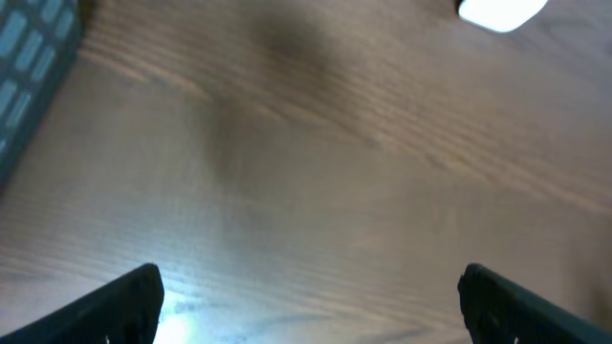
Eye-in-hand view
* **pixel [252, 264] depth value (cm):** 30.0
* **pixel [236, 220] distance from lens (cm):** 30.0
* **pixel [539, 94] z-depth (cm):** 42.4
